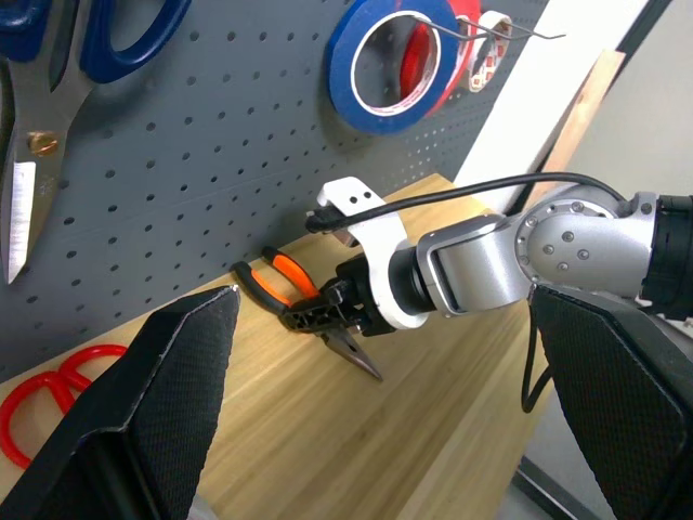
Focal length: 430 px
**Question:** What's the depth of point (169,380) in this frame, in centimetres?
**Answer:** 6.9 cm

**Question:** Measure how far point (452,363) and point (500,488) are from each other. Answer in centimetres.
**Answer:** 10.7 cm

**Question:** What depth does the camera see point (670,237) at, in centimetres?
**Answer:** 21.7 cm

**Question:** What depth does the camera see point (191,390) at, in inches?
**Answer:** 3.0 in

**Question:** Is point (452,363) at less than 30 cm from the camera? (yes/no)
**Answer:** no

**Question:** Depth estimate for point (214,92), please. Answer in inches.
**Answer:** 10.6 in

